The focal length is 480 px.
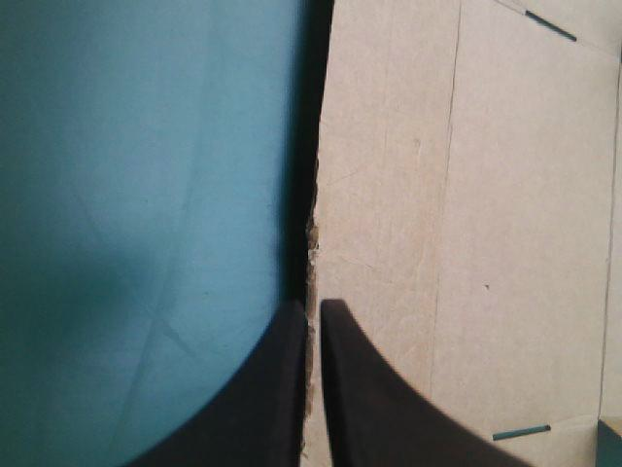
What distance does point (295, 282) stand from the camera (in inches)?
9.26

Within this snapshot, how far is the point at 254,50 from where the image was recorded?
22.7 centimetres

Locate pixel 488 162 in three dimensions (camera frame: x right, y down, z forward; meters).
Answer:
(0.114, -0.029, 0.304)

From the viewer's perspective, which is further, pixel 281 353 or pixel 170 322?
pixel 170 322

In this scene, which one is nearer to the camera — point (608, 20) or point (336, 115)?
point (336, 115)

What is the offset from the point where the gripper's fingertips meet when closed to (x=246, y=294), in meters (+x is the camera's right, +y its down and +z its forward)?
(-0.030, 0.008, 0.104)

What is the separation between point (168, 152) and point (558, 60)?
0.934ft

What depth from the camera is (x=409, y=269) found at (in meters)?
0.271

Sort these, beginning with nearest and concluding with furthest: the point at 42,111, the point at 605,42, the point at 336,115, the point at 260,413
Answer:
1. the point at 260,413
2. the point at 42,111
3. the point at 336,115
4. the point at 605,42

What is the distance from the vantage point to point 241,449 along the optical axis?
61mm

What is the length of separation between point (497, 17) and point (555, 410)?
0.268m

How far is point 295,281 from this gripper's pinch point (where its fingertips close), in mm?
116

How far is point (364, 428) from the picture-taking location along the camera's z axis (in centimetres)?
6.6

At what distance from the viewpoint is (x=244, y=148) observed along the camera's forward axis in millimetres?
222

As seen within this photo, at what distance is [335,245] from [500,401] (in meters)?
0.161

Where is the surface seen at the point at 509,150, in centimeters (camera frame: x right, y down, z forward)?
(13.2, -3.8, 31.4)

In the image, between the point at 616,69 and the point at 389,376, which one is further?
the point at 616,69

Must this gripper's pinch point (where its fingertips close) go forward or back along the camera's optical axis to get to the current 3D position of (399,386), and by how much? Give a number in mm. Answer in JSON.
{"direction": "back", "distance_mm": 41}

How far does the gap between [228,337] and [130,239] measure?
63 millimetres

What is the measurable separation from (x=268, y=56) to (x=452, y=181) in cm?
13.4

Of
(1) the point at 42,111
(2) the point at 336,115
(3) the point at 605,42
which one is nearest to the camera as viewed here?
(1) the point at 42,111

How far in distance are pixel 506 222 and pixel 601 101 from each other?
143mm

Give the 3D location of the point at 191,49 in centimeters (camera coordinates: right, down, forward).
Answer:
(-5.0, -7.0, 21.1)

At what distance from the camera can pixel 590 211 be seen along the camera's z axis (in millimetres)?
360

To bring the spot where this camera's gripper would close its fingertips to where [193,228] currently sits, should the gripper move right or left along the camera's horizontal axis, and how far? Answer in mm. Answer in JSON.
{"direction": "left", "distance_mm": 51}

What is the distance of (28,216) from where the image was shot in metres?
0.177

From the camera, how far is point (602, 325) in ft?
1.200
